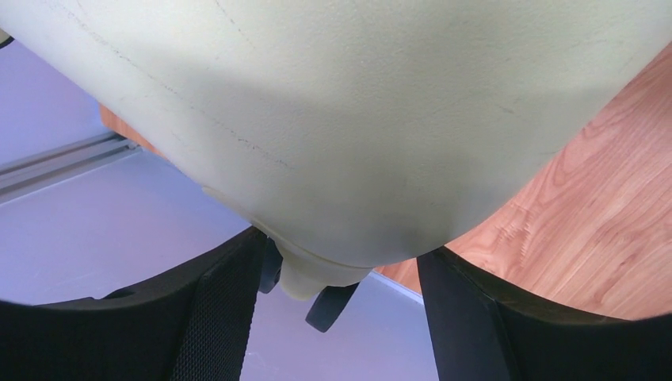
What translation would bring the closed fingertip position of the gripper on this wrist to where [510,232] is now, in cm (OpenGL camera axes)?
(15.5, -1.6, -16.2)

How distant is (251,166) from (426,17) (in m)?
0.06

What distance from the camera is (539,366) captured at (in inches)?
2.40

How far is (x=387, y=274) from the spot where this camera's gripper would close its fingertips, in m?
0.26

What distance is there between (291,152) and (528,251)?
0.964ft

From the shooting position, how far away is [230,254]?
0.386 ft

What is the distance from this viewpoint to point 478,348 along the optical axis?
85 mm

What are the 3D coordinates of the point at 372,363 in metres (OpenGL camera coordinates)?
(0.032, -0.179, -0.359)

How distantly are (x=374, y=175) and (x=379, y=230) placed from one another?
2.2 cm

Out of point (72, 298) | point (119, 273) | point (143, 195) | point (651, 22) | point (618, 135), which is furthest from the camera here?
point (143, 195)

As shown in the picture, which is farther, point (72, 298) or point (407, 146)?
point (72, 298)

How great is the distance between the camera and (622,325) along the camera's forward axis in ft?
0.14

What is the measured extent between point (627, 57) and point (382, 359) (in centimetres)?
35.7

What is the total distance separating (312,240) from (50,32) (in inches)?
3.81

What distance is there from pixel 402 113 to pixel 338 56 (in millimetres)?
20

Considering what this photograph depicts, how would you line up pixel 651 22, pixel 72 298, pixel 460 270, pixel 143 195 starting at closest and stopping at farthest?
pixel 651 22, pixel 460 270, pixel 72 298, pixel 143 195

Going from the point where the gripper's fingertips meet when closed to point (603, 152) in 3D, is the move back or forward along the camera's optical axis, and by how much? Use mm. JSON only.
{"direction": "forward", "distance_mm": 105}

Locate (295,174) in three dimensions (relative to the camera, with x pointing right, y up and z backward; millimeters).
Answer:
(-13, 6, -98)

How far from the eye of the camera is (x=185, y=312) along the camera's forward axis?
85 millimetres

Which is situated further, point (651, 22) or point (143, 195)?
point (143, 195)

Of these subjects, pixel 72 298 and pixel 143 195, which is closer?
pixel 72 298

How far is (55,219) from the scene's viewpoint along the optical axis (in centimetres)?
40.3

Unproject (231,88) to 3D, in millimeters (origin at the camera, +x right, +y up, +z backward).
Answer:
(-28, 26, -85)

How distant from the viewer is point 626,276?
286 mm

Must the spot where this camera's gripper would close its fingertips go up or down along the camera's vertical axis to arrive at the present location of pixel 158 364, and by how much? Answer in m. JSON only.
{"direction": "down", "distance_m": 0.018}

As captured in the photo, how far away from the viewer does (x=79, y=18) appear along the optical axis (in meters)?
0.09

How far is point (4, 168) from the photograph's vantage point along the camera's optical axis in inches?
15.91
